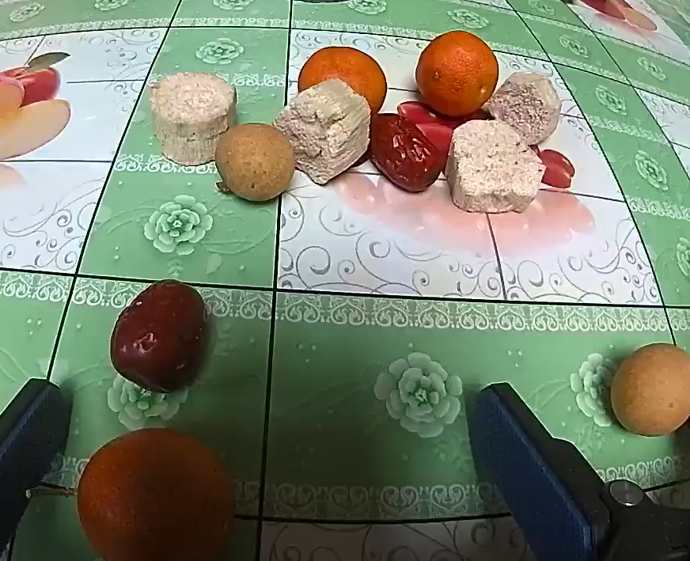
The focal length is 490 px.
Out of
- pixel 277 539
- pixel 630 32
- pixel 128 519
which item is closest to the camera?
pixel 128 519

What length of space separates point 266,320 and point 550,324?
0.084 metres

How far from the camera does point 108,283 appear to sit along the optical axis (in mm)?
125

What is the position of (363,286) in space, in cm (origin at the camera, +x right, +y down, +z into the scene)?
(0.5, 0.2, 13.6)

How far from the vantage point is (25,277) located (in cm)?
12.2

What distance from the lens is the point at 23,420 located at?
0.268ft

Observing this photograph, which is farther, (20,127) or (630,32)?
(630,32)

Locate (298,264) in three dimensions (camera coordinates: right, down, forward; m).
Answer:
(-0.013, -0.004, 0.137)

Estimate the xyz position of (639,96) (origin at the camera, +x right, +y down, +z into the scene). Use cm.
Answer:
(17.2, -9.9, 22.7)

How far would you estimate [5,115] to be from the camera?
15.7cm

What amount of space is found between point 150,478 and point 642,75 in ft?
1.052

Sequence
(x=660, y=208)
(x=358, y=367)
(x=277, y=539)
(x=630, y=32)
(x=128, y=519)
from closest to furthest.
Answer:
1. (x=128, y=519)
2. (x=277, y=539)
3. (x=358, y=367)
4. (x=660, y=208)
5. (x=630, y=32)

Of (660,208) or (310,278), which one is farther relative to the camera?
(660,208)

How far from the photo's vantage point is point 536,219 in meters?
0.159

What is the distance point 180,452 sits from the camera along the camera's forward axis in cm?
8.2

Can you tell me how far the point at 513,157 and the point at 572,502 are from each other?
0.109m

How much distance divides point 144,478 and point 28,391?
1.59 inches

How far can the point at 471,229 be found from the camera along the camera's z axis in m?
0.153

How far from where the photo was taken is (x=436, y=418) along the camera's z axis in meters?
0.118

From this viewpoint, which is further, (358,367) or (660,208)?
(660,208)

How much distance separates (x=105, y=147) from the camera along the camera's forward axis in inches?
6.01

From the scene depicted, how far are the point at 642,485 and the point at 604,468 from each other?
16 mm

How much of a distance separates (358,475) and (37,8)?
0.943 ft
